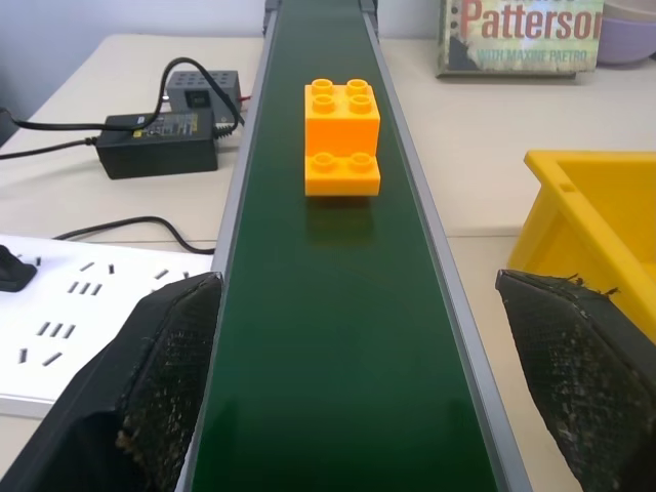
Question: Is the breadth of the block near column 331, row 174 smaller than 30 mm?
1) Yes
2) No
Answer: 1

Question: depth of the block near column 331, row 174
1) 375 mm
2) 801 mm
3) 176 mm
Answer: 3

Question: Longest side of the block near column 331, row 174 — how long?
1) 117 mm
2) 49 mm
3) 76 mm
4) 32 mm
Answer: 4

